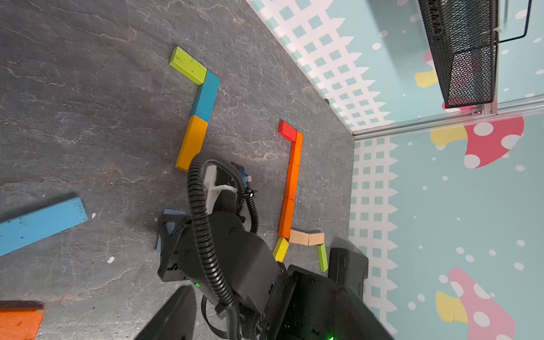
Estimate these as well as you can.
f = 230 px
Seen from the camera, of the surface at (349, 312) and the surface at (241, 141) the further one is the surface at (241, 141).
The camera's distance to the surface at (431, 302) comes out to 28.0 in.
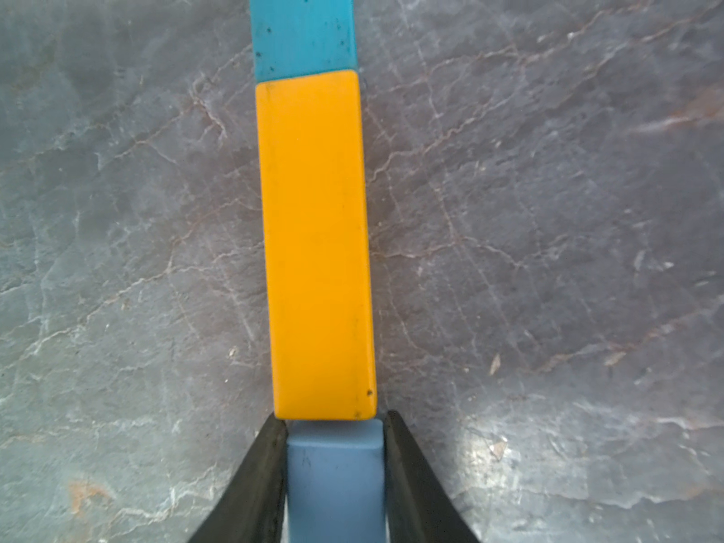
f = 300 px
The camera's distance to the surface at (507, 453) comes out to 3.9 in.
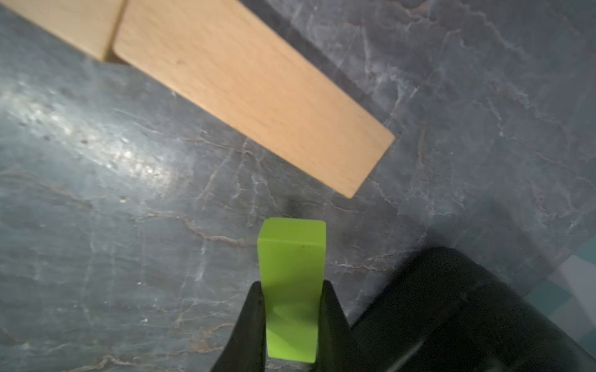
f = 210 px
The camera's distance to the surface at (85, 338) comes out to 4.2 in.
